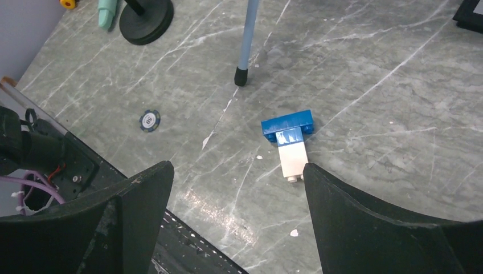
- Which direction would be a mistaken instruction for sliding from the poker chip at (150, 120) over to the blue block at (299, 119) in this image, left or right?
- Left.
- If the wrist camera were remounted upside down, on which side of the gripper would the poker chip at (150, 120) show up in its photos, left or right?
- Right.
